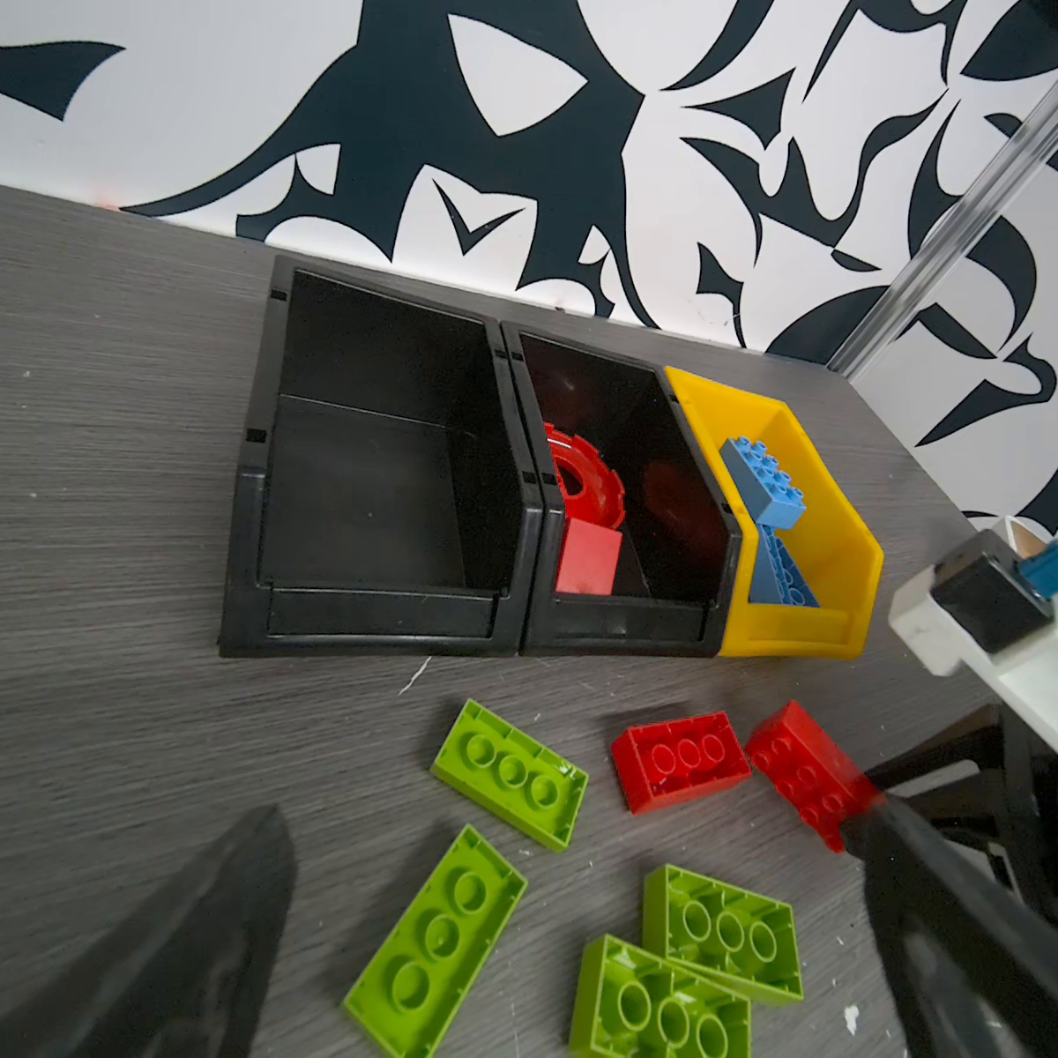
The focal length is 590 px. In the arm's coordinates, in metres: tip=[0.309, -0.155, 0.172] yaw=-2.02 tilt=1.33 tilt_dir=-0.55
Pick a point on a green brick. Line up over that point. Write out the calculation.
Green brick: pixel (411, 989)
Where the gripper would land: (369, 1032)
Gap right in the image ≈ 0.012 m
Gap up in the image ≈ 0.011 m
Image right, in the arm's axes = (cos(yaw), sin(yaw)) = (cos(-2.02), sin(-2.02)) = (-0.434, -0.901)
Image up, in the arm's axes = (-sin(yaw), cos(yaw)) = (0.901, -0.434)
Move = gap right * image right + gap up * image up = 0.012 * (-0.434, -0.901) + 0.011 * (0.901, -0.434) = (0.005, -0.016) m
Goal = tip + move = (0.309, -0.155) + (0.005, -0.016) = (0.314, -0.171) m
Distance to move = sqrt(0.005^2 + (-0.016)^2) = 0.017 m
Already lined up (within 0.02 m)? 0.017 < 0.02, so yes
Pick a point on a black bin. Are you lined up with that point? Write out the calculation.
Black bin: pixel (387, 501)
Where the gripper would land: (369, 1032)
Gap right in the image ≈ -0.043 m, after correcting for the viewing angle (in raw pixels, the point is right of the landing spot)
Gap up in the image ≈ 0.215 m
Image right, in the arm's axes = (cos(yaw), sin(yaw)) = (cos(-2.02), sin(-2.02)) = (-0.434, -0.901)
Image up, in the arm's axes = (-sin(yaw), cos(yaw)) = (0.901, -0.434)
Move = gap right * image right + gap up * image up = -0.043 * (-0.434, -0.901) + 0.215 * (0.901, -0.434) = (0.212, -0.055) m
Goal = tip + move = (0.309, -0.155) + (0.212, -0.055) = (0.521, -0.210) m
Distance to move = sqrt(0.212^2 + (-0.055)^2) = 0.219 m
Lined up (within 0.02 m)? 0.219 >= 0.02, so no
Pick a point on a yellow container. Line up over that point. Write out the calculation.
Yellow container: pixel (834, 548)
Where the gripper would land: (369, 1032)
Gap right in the image ≈ 0.242 m
Gap up in the image ≈ 0.246 m
Image right, in the arm's axes = (cos(yaw), sin(yaw)) = (cos(-2.02), sin(-2.02)) = (-0.434, -0.901)
Image up, in the arm's axes = (-sin(yaw), cos(yaw)) = (0.901, -0.434)
Move = gap right * image right + gap up * image up = 0.242 * (-0.434, -0.901) + 0.246 * (0.901, -0.434) = (0.117, -0.325) m
Goal = tip + move = (0.309, -0.155) + (0.117, -0.325) = (0.426, -0.480) m
Distance to move = sqrt(0.117^2 + (-0.325)^2) = 0.345 m
Already lined up (within 0.02 m)? 0.345 >= 0.02, so no
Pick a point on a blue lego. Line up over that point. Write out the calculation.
Blue lego: pixel (775, 504)
Where the gripper would land: (369, 1032)
Gap right in the image ≈ 0.182 m
Gap up in the image ≈ 0.244 m
Image right, in the arm's axes = (cos(yaw), sin(yaw)) = (cos(-2.02), sin(-2.02)) = (-0.434, -0.901)
Image up, in the arm's axes = (-sin(yaw), cos(yaw)) = (0.901, -0.434)
Move = gap right * image right + gap up * image up = 0.182 * (-0.434, -0.901) + 0.244 * (0.901, -0.434) = (0.141, -0.270) m
Goal = tip + move = (0.309, -0.155) + (0.141, -0.270) = (0.450, -0.425) m
Distance to move = sqrt(0.141^2 + (-0.270)^2) = 0.305 m
Already lined up (within 0.02 m)? 0.305 >= 0.02, so no
